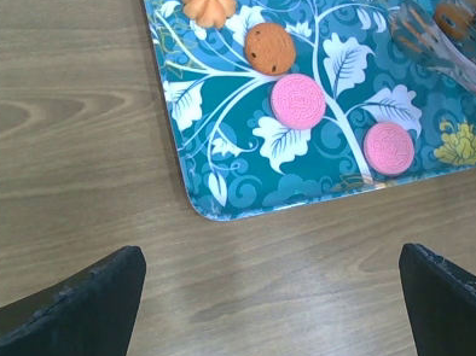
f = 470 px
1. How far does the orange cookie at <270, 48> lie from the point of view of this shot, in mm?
Around 366 millimetres.
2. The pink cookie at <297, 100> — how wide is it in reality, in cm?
Roughly 4.3 centimetres.
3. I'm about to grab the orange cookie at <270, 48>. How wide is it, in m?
Probably around 0.041 metres.
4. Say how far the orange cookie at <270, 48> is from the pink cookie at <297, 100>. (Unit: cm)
My estimate is 4.6 centimetres.
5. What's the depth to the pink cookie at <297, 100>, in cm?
Roughly 36.6 centimetres from the viewpoint.
